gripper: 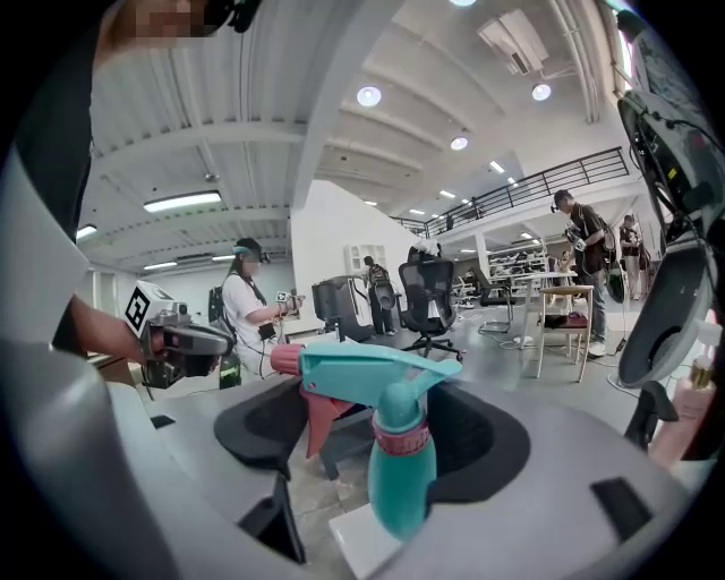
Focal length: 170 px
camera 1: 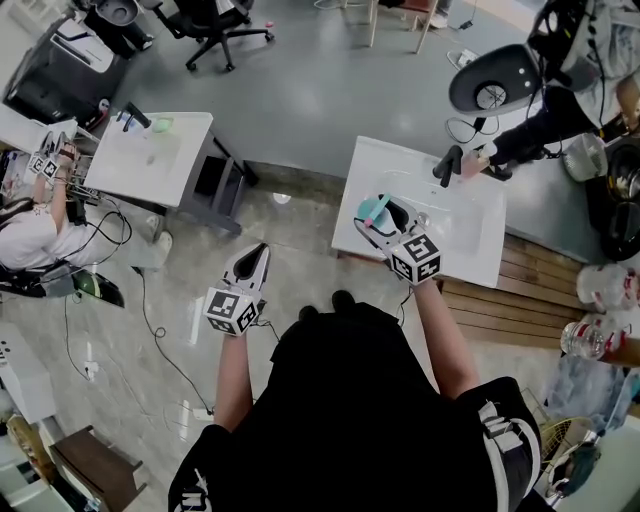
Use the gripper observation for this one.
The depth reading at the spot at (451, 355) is 177 cm.
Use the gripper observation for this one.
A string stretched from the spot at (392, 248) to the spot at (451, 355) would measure 312 cm.
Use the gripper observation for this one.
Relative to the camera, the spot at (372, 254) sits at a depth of 405 cm.
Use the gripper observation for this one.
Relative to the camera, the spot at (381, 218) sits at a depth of 426 cm.
